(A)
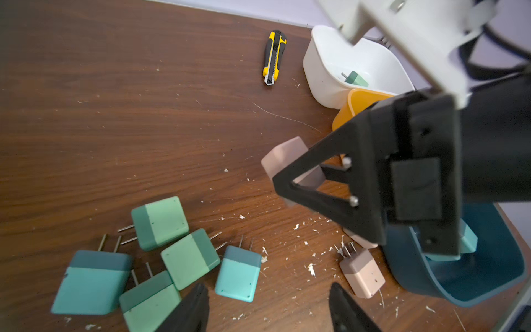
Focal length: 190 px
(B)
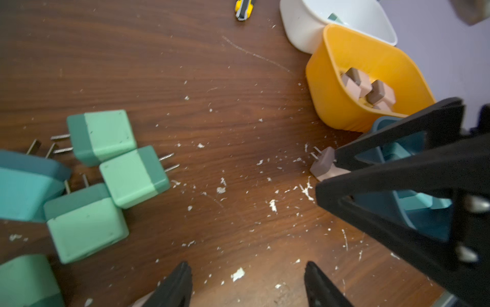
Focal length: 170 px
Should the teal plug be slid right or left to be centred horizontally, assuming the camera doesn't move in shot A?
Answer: right
